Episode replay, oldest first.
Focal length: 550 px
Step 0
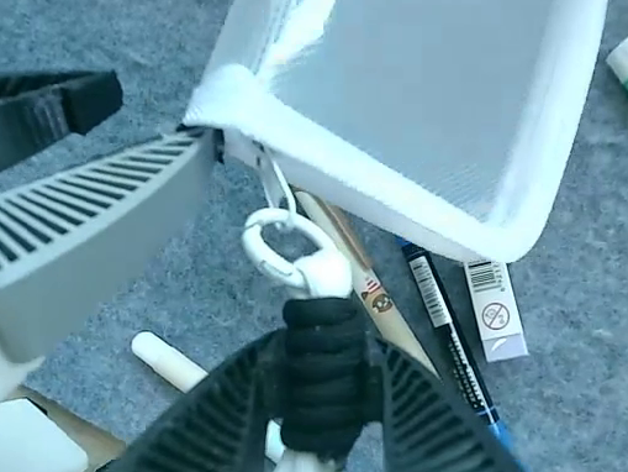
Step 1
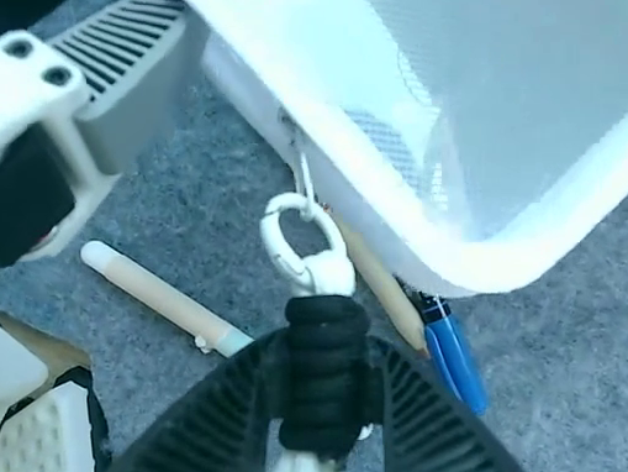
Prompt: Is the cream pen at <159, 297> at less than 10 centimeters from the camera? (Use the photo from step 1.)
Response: Nope.

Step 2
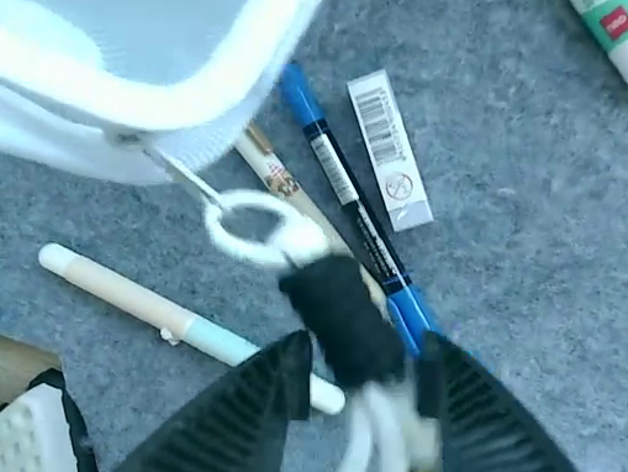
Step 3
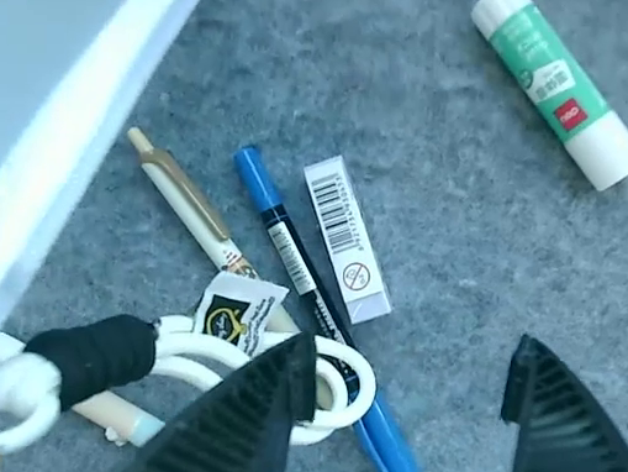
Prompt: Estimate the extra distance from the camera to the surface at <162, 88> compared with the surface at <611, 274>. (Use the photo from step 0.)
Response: 5.8 centimeters.

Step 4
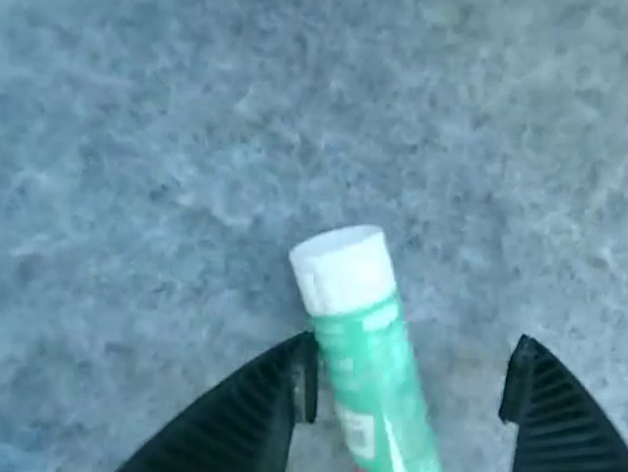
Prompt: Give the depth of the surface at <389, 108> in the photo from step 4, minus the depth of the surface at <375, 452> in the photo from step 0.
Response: -11.0 centimeters.

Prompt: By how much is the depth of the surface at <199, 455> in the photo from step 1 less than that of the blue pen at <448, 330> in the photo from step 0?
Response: 12.5 centimeters.

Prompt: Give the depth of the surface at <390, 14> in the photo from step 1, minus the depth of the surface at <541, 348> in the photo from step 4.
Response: 10.3 centimeters.

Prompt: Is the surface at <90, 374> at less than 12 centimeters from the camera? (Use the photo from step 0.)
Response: Nope.

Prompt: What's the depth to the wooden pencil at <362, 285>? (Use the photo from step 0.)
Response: 22.7 centimeters.

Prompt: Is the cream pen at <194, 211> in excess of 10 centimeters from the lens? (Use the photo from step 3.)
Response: Yep.

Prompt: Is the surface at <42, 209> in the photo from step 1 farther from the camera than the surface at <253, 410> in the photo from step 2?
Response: Yep.

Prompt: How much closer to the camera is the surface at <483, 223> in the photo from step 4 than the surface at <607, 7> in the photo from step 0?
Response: 10.1 centimeters.

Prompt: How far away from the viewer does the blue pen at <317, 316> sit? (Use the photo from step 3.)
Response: 21.1 centimeters.

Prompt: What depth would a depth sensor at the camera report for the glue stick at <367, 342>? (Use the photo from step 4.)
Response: 11.2 centimeters.

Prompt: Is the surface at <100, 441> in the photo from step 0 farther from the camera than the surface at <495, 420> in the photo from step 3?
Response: Yep.

